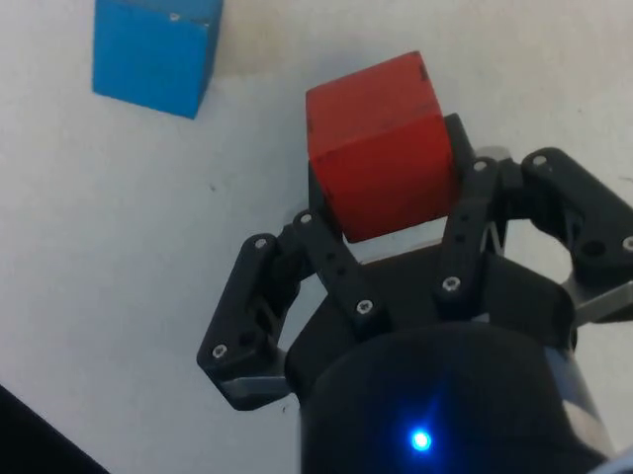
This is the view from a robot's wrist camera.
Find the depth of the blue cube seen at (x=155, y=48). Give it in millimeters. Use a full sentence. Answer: The distance between the lens and the blue cube seen at (x=155, y=48) is 276 mm.
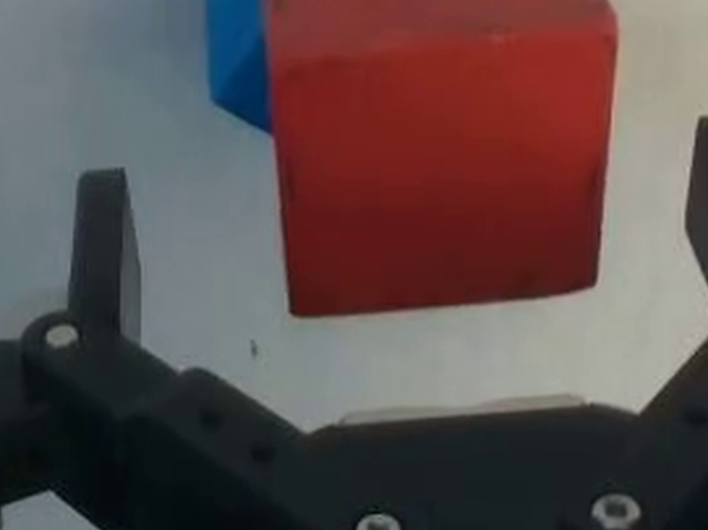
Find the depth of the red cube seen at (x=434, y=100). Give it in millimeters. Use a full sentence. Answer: The distance between the lens and the red cube seen at (x=434, y=100) is 229 mm.
